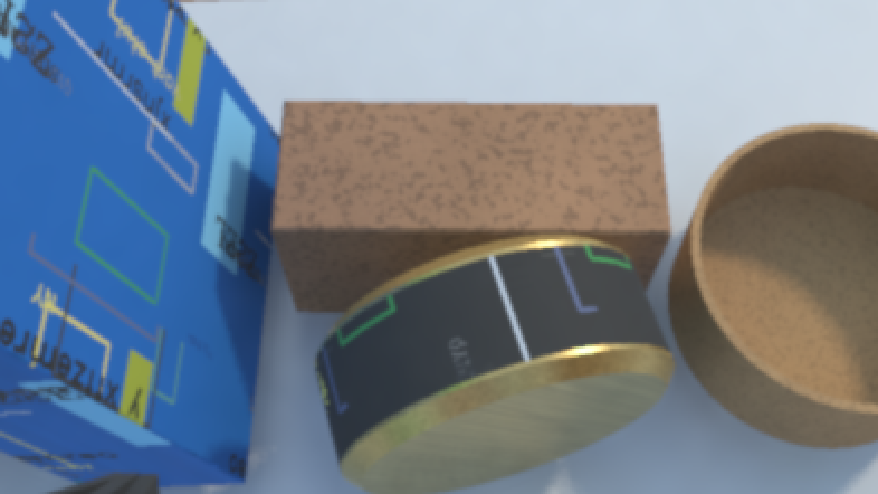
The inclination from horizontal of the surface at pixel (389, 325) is 34 deg.
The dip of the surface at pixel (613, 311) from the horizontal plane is 36 deg.
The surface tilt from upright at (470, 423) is 0 deg.
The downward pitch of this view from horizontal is 65 deg.
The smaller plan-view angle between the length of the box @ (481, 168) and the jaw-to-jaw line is 1 deg.
